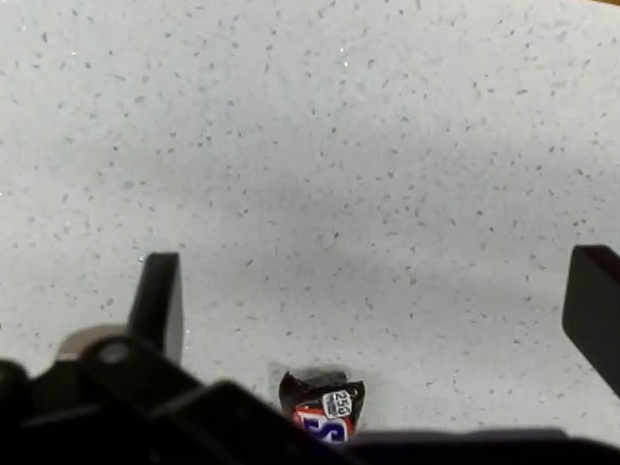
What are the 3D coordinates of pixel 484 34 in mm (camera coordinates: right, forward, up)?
(69, 295, 80)

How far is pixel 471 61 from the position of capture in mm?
297

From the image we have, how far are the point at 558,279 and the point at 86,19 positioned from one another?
0.232 metres

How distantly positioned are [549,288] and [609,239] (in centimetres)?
3.4

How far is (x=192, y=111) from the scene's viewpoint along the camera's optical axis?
0.945 feet

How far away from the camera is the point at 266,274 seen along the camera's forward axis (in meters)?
0.317

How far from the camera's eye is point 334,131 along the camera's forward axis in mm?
299

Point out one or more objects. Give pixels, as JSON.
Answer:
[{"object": "candy bar", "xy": [324, 420]}]

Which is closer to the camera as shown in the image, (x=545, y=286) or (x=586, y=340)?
(x=586, y=340)

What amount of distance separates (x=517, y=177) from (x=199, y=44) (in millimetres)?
146

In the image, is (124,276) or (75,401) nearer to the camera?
(75,401)

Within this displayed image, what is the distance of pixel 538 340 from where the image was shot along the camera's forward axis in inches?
13.52

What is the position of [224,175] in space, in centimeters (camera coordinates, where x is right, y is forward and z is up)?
(-3.6, 29.9, 2.4)

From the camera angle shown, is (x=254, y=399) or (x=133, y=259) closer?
(x=254, y=399)

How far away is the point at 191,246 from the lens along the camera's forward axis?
0.309 meters

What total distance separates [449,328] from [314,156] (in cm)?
10.2

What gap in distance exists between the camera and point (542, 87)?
30.6 centimetres

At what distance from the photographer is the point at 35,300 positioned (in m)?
0.309
